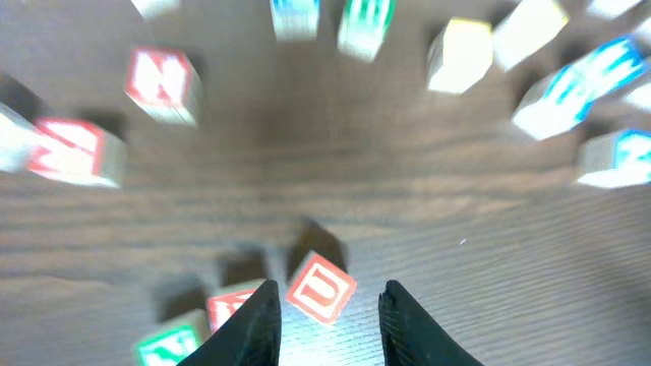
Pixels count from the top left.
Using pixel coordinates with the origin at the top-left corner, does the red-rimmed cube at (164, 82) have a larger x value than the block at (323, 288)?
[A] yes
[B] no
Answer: B
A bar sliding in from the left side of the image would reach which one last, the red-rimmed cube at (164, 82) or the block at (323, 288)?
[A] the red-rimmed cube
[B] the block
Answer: B
